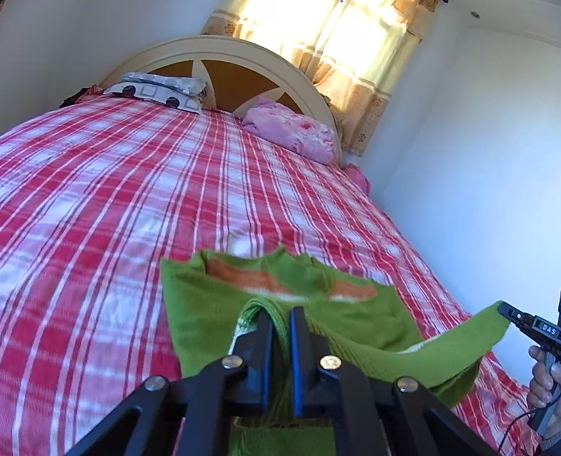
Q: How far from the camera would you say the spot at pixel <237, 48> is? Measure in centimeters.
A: It's roughly 131.0 cm from the lens.
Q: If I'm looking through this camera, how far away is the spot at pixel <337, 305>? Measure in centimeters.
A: Roughly 36.2 cm from the viewpoint.
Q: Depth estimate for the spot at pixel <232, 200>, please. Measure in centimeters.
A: I'd say 54.8 cm.
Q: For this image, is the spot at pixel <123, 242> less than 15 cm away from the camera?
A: Nope.
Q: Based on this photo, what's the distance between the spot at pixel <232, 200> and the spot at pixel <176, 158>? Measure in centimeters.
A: Straight line: 22.1 cm.
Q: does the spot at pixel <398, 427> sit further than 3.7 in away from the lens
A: Nope.
